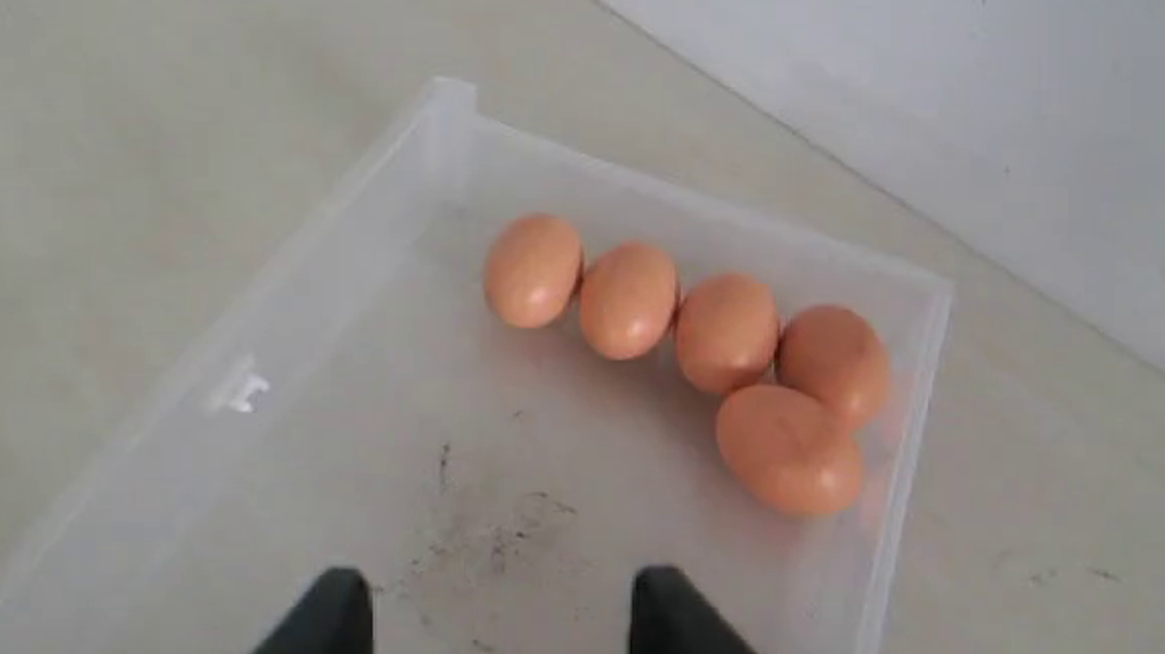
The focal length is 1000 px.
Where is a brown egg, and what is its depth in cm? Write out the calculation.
Location: (785, 444)
Endpoints: (732, 393), (846, 506)
Span in the image = √((846 - 732)² + (506 - 393)²) = 161 px
Real span ≈ 5.9 cm
Depth = focal length × real span / span in the image = 1000 × 5.9 / 161 = 36.6 cm
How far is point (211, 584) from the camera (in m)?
0.362
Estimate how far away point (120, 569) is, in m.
0.363
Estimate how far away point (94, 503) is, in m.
0.381
